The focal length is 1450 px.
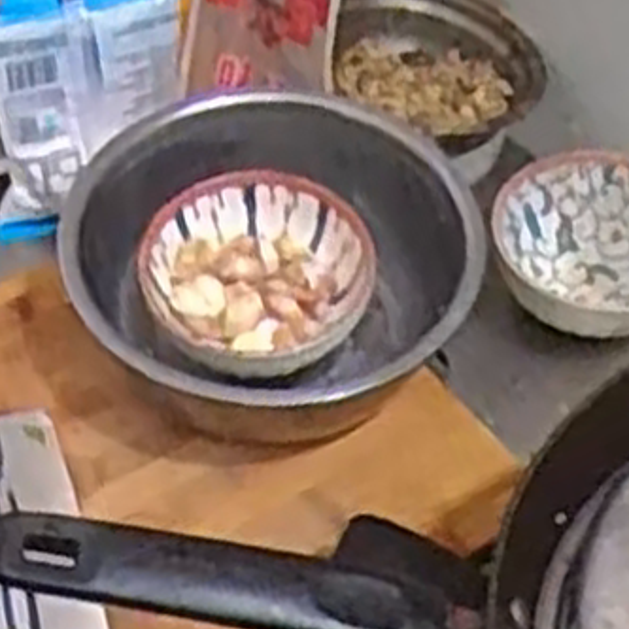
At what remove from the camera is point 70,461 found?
71.7 centimetres

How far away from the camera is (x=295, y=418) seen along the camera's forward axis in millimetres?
713

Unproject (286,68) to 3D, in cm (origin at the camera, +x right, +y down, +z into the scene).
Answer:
(-1.6, -13.4, 78.5)

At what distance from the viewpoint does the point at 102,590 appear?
1.620 feet

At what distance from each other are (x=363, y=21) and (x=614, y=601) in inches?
17.55

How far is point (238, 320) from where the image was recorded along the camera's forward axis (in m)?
0.740

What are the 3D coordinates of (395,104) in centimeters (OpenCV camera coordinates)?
(4.7, -12.2, 83.9)

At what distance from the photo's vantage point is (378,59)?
85.2 cm

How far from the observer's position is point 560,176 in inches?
32.15

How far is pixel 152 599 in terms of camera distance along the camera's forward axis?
1.644 feet

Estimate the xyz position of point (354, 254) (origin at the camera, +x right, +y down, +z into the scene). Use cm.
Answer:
(2.1, -3.2, 75.3)

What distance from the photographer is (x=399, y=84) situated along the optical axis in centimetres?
85.1

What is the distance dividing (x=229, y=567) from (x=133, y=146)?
0.310m

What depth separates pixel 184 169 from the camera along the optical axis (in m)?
0.776
